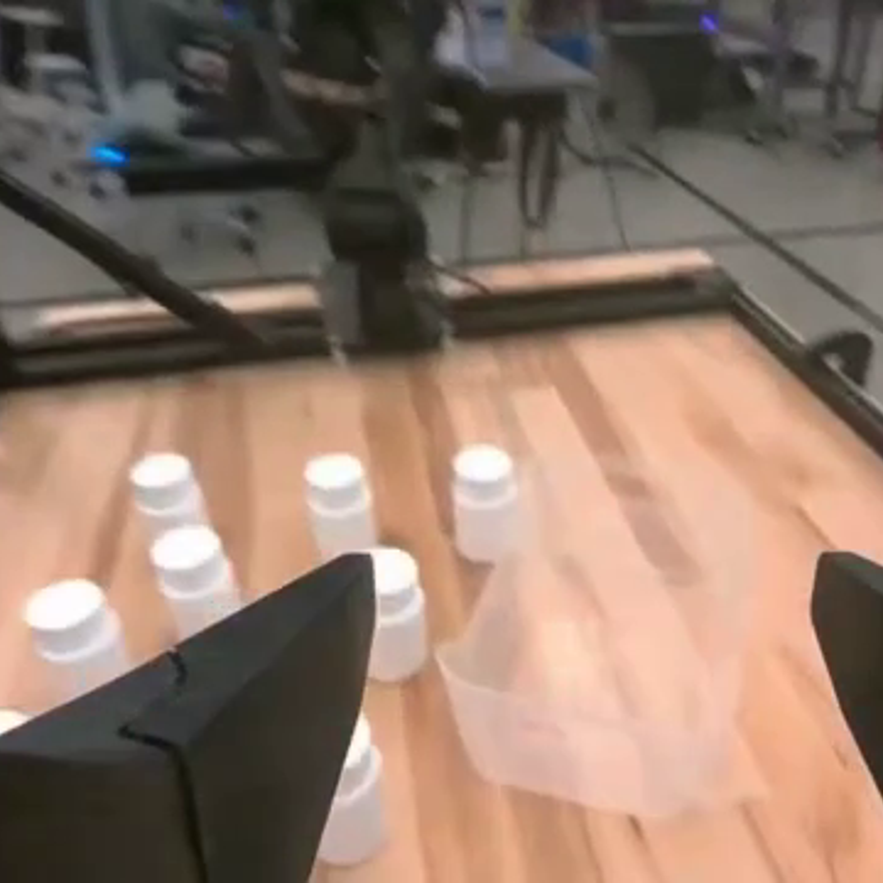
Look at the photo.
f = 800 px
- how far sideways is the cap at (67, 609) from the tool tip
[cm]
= 24.4 left
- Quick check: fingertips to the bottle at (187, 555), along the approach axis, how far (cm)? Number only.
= 29.4
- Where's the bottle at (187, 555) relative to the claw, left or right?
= left
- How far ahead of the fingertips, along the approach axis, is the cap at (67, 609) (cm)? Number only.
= 25.4
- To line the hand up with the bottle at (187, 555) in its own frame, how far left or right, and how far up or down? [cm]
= 19.6 left and 15.4 down
